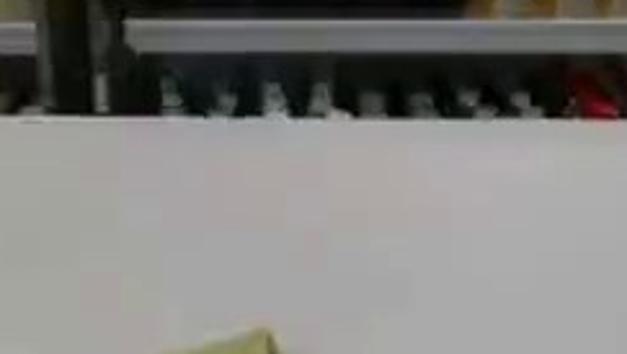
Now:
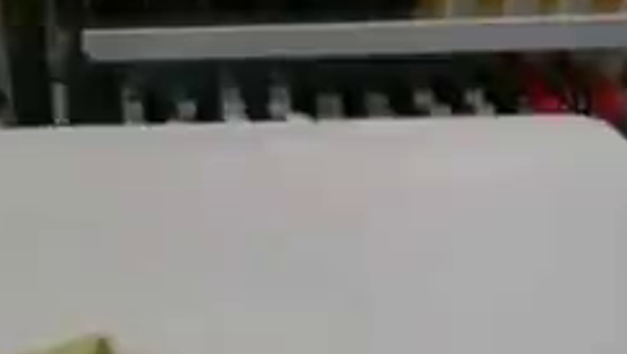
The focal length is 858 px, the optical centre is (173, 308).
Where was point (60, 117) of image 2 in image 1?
[101, 107]
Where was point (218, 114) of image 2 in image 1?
[258, 109]
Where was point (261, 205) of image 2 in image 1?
[307, 203]
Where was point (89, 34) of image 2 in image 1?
[131, 24]
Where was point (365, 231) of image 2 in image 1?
[414, 234]
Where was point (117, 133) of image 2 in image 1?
[159, 124]
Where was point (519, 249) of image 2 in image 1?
[576, 258]
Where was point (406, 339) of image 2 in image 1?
[457, 349]
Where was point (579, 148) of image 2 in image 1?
out of view
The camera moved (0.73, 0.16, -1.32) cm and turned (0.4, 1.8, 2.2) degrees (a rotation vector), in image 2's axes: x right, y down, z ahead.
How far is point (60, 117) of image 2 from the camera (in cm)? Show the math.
Same point in image 1: (101, 107)
Lens distortion: small
Without the rotation = (101, 107) rotated by (-0.4, -1.8, -2.2) degrees = (66, 116)
Parallax in x = 66 - 60 = 6 px, too small to triangulate
Estimated depth ≈ 105.3 cm
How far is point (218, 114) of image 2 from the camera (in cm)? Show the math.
Same point in image 1: (258, 109)
Lens distortion: small
Without the rotation = (258, 109) rotated by (-0.4, -1.8, -2.2) degrees = (223, 113)
Parallax in x = 223 - 218 = 5 px, too small to triangulate
Estimated depth ≈ 122.7 cm
